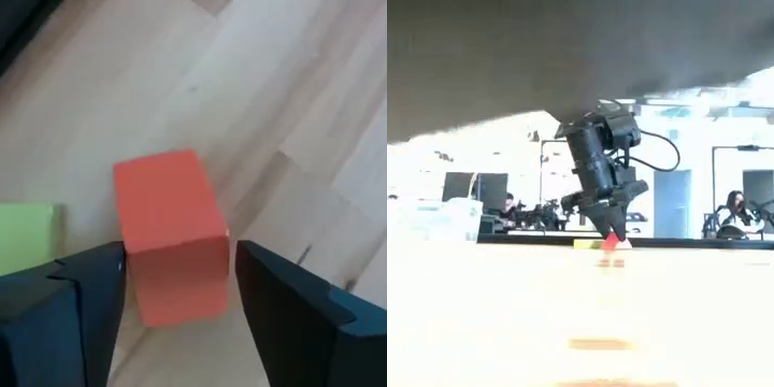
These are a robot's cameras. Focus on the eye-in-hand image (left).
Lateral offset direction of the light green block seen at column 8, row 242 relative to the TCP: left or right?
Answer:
left
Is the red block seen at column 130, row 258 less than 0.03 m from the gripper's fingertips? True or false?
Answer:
true
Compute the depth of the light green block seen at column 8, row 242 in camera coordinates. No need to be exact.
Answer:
0.10 m
